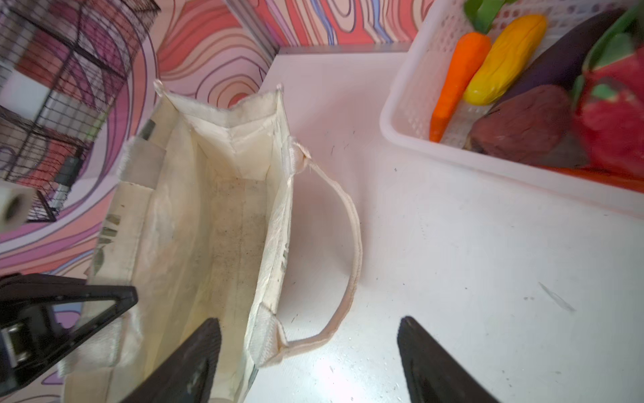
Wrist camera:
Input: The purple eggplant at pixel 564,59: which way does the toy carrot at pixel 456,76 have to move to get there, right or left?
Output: right
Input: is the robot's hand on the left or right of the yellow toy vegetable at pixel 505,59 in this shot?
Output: left
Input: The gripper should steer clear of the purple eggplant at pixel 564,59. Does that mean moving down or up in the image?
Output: down
